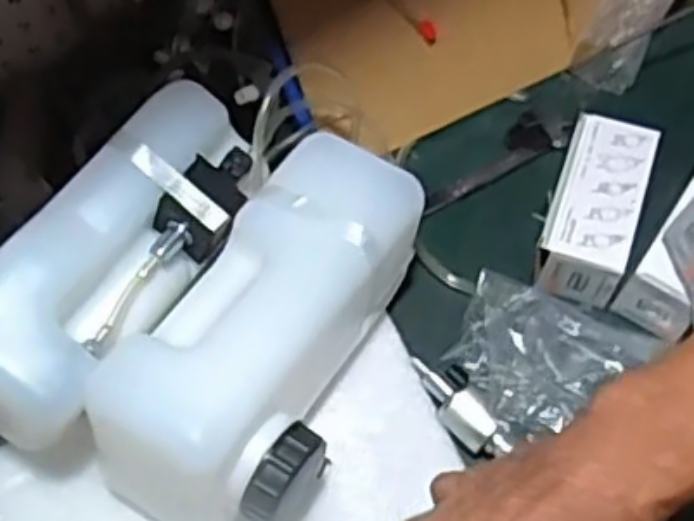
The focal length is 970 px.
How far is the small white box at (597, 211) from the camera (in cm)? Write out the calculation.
Endpoints: (623, 121), (571, 301)
Real span ~ 14.1 cm
Span in pixels = sqrt((623 - 571)**2 + (301 - 121)**2) = 187 px
Depth = focal length * real span / span in pixels = 970 * 14.1 / 187 = 73.1 cm
